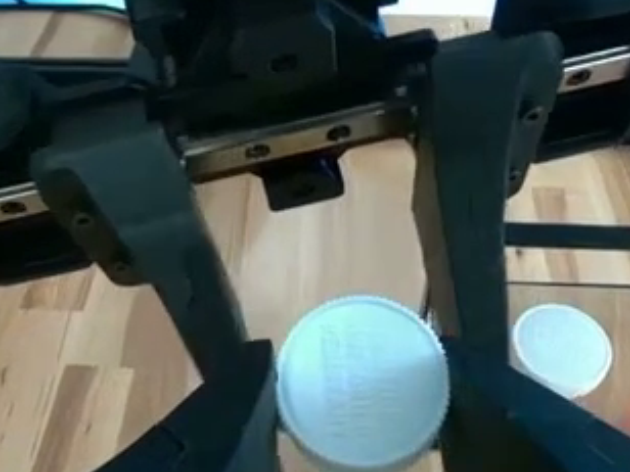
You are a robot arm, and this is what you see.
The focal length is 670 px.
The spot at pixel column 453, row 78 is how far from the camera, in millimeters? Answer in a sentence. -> The distance between the lens and the spot at pixel column 453, row 78 is 153 millimeters.
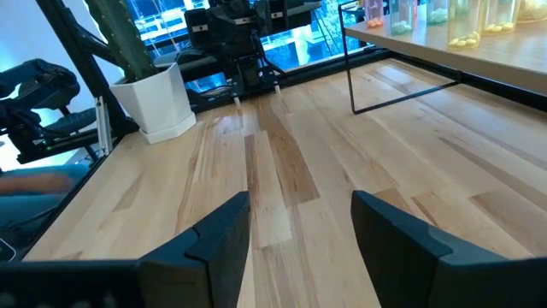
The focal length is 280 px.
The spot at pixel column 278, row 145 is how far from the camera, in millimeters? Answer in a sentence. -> The distance between the lens and the spot at pixel column 278, row 145 is 470 millimeters.
